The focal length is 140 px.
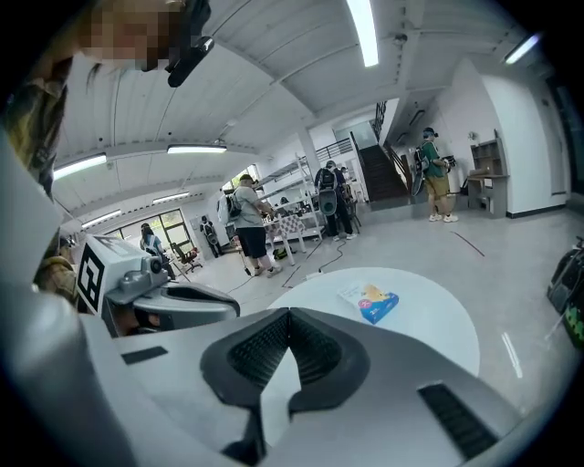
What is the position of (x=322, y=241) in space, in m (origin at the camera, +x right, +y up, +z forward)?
(0.648, -0.051, 2.886)

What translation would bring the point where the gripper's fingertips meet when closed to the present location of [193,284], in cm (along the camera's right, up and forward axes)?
(-12.8, -0.9, 5.6)

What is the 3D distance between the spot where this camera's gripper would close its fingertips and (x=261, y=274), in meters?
2.299

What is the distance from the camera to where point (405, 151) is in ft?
13.663

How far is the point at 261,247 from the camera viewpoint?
201.3 cm

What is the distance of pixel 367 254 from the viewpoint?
1.785 m

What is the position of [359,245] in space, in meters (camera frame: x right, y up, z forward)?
(1.114, -0.114, 2.128)

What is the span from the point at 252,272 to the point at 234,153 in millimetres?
3145

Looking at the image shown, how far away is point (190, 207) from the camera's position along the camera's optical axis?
14.672ft

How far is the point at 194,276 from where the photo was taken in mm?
3344

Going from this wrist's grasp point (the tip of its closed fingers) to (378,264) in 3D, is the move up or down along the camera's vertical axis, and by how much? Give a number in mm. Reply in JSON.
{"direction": "down", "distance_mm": 252}

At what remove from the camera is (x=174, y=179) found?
3.028 m

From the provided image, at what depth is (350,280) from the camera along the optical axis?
40.0 cm

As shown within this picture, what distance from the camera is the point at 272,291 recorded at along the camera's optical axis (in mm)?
1670

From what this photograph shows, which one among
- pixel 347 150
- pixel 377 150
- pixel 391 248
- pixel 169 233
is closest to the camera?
pixel 391 248

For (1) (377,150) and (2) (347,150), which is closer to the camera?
(1) (377,150)

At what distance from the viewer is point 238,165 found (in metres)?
3.906

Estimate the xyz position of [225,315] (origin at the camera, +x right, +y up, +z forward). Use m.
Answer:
(-0.070, -0.081, 0.127)

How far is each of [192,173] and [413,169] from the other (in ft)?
25.740

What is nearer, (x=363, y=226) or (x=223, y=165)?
(x=363, y=226)

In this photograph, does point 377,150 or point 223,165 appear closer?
point 223,165

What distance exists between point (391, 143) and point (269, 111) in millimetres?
5338

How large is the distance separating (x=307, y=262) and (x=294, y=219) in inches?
30.30

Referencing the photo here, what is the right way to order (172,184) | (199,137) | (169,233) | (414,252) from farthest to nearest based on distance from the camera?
(169,233) → (172,184) → (199,137) → (414,252)

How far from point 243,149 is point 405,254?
4023mm

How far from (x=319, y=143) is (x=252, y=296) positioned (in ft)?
25.886

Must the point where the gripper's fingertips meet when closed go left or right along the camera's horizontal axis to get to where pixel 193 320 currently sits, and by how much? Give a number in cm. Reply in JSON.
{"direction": "left", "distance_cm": 8.9}
